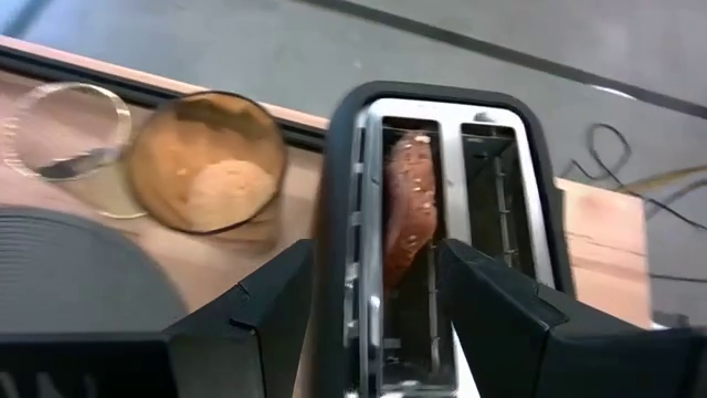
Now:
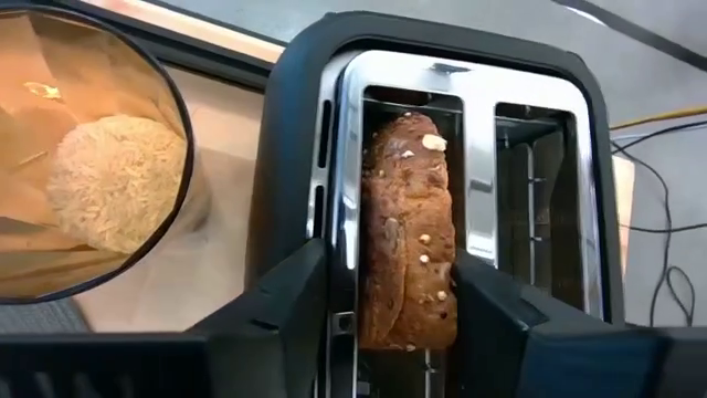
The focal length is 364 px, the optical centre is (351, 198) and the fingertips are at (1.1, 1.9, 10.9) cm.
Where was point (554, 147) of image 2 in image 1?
[510, 153]
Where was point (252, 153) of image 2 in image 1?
[310, 196]
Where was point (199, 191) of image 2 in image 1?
[272, 222]
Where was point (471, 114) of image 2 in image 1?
[445, 131]
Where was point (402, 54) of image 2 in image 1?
[403, 99]
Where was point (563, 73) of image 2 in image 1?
[507, 106]
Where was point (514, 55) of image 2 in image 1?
[473, 98]
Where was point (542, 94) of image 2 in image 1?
[493, 118]
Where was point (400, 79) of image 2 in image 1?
[402, 112]
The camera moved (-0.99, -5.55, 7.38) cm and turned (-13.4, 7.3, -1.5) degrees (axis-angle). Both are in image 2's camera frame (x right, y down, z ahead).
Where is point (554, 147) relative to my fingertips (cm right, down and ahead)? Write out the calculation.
Match in image 1: (510, 153)
Lens distortion: small
Without the rotation = (510, 153) rotated by (13.4, -7.3, 1.5) degrees = (467, 70)
Shift in x = 467 - 554 = -87 px
Pixels from centre = 467 - 351 = 116 px
Depth = (focal length * move right - pixels from centre * move ahead) / shift = (364 * (-0.99) - 116 * 7.38) / (-87) = (-360.36 - 856.08) / (-87) = -1216.44 / (-87) = 14.0 cm
Right of the camera = (x - centre x) * depth / focal length = (554 - 351) * 14.0 / 364 = 7.8 cm
Down from the camera = (y - centre y) * depth / focal length = (147 - 198) * 14.0 / 364 = -2.0 cm
From the fingertips = (right, down, depth) - fingertips = (7.8, -2.0, 14.0) - (1.1, 1.9, 10.9) = (6.7, -3.9, 3.1) cm
Between the fingers? no
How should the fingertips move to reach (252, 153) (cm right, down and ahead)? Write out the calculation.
Match in image 1: (310, 196)
Lens distortion: small
Without the rotation = (310, 196) rotated by (13.4, -7.3, 1.5) degrees = (261, 106)
Shift in y = 106 - 153 = -47 px
Pixels from centre = 106 - 198 = -92 px
Depth = (focal length * move down - pixels from centre * move ahead) / shift = (364 * (-5.55) - (-92) * 7.38) / (-47) = (-2020.2 - (-678.96)) / (-47) = -1341.24 / (-47) = 28.5 cm
Right of the camera = (x - centre x) * depth / focal length = (252 - 351) * 28.5 / 364 = -7.8 cm
Down from the camera = (y - centre y) * depth / focal length = (153 - 198) * 28.5 / 364 = -3.5 cm
From the fingertips = (right, down, depth) - fingertips = (-7.8, -3.5, 28.5) - (1.1, 1.9, 10.9) = (-8.9, -5.4, 17.6) cm
Between the fingers? no
